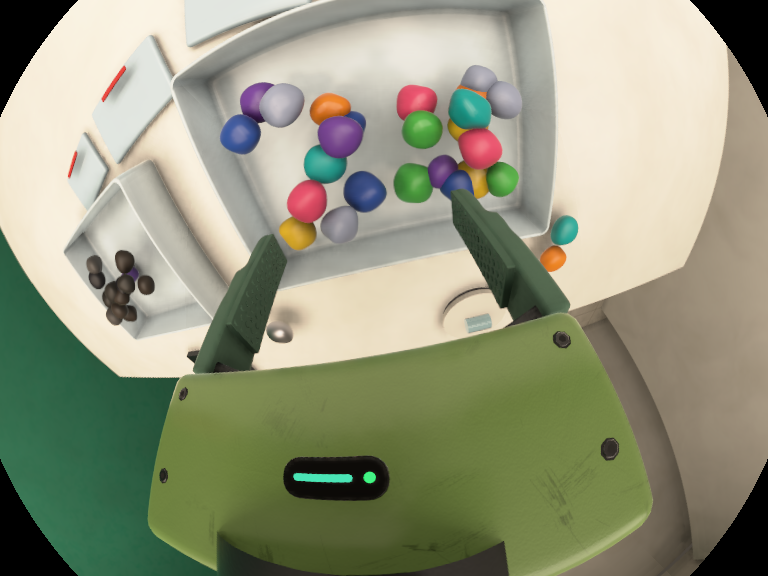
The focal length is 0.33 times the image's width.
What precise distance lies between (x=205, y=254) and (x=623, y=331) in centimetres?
247.9

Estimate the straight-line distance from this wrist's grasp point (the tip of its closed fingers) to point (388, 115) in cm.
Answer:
12.1

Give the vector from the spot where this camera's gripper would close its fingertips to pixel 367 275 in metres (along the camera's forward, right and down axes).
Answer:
(0.166, -0.008, 0.020)

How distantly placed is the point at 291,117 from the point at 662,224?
24.11 inches

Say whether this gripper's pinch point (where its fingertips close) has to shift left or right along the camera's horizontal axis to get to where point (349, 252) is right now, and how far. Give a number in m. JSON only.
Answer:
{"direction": "left", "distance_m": 0.022}

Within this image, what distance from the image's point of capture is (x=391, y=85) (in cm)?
16.4

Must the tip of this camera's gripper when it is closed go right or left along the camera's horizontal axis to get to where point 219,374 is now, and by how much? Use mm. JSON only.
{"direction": "left", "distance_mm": 31}

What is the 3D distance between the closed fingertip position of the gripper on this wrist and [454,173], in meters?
0.08

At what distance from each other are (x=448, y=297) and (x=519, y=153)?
0.21 meters

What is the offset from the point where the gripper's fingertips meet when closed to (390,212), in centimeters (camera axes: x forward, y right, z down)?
(10.7, 1.9, -4.1)

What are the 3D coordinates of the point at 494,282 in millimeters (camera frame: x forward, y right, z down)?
(92, 43, -2)

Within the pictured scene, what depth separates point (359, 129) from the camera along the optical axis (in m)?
0.13

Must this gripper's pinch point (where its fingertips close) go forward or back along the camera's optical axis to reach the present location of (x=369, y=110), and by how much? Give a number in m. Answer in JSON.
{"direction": "forward", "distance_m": 0.037}

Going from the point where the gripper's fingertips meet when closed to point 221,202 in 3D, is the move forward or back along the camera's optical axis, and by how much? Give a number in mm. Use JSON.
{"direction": "forward", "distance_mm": 25}

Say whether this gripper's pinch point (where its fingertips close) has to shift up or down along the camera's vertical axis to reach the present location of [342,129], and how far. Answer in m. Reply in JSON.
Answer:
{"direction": "up", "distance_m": 0.056}

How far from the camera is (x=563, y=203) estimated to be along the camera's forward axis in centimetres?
24.9

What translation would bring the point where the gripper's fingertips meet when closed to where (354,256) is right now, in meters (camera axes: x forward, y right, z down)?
(0.101, -0.016, 0.005)

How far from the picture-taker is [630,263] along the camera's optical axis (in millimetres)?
327

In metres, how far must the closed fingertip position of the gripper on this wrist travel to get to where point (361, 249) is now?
0.11

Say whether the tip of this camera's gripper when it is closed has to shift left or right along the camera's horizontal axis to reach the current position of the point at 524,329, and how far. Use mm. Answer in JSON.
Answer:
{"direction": "right", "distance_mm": 42}
